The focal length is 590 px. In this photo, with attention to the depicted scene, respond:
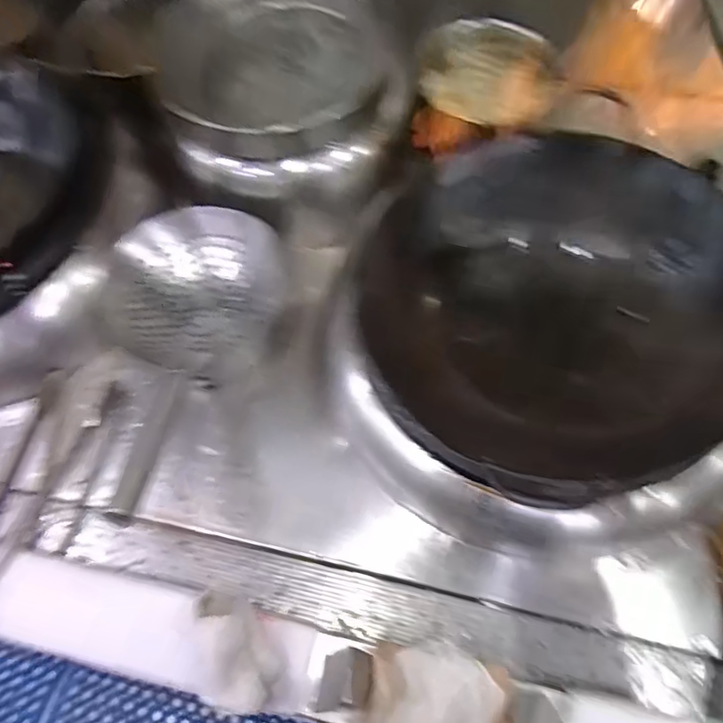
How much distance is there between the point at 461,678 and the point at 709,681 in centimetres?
28.3

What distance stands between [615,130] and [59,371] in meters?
0.795

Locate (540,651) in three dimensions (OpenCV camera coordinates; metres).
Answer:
(0.197, 0.319, 0.619)

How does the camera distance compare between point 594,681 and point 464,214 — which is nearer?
point 594,681

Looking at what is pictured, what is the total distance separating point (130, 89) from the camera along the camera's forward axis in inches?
36.94

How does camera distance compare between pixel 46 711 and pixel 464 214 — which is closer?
pixel 464 214

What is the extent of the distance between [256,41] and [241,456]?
1.953 ft

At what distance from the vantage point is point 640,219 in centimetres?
71.5

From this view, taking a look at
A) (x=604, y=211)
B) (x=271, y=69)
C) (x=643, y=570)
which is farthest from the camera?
(x=271, y=69)

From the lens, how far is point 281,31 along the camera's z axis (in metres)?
0.916

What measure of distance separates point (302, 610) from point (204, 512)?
0.167 metres

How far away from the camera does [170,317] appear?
0.784 m

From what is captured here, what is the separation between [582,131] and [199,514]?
2.118 feet

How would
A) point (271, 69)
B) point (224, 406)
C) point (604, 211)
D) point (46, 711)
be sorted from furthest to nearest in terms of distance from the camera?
point (46, 711), point (271, 69), point (224, 406), point (604, 211)

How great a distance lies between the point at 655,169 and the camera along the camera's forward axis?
0.695 meters

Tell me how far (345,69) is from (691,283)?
507 millimetres

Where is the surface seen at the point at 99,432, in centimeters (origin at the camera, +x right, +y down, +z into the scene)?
(-33.6, 9.3, 76.9)

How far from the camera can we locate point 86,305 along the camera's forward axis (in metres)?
0.842

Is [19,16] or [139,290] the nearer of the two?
[139,290]

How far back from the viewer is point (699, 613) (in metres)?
0.626

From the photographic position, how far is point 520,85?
754 millimetres

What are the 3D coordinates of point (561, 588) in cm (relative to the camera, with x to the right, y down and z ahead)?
(24.2, 27.4, 68.6)

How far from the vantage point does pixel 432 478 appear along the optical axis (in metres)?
0.708
